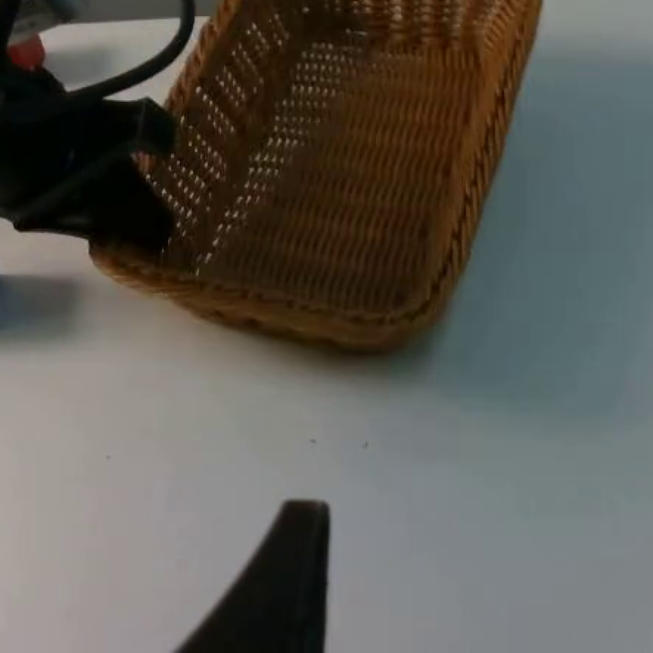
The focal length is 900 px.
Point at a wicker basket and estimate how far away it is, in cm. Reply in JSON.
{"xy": [341, 103], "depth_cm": 62.5}
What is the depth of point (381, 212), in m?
0.557
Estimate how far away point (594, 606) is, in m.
0.396
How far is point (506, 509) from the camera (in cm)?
42.9
